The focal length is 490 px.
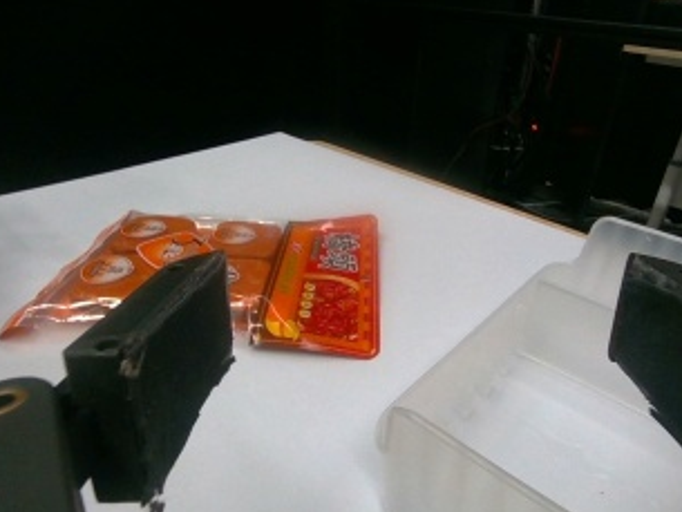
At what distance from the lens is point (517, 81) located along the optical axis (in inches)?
72.77

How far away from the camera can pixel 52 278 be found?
411 millimetres

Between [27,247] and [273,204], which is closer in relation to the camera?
[27,247]

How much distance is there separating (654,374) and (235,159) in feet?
2.08

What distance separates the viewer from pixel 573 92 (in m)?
2.02

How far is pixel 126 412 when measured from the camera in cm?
6.8

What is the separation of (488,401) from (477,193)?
1.58 m

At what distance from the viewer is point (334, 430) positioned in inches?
10.97

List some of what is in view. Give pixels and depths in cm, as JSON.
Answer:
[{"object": "packet", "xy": [249, 276], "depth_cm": 37.8}, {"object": "tray", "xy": [571, 414], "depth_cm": 28.7}]

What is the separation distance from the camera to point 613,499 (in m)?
0.24

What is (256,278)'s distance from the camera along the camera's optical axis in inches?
14.85

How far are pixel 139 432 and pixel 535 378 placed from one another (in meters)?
0.29

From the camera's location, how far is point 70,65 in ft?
2.77

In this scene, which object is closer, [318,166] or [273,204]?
[273,204]

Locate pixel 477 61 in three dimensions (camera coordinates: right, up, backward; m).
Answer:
(0.454, 0.646, -1.582)

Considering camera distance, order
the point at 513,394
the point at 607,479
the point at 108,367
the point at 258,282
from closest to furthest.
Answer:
the point at 108,367 < the point at 607,479 < the point at 513,394 < the point at 258,282

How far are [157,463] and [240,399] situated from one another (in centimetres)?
23.4

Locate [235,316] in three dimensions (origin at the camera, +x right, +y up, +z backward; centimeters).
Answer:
(-7.3, -4.3, -34.8)
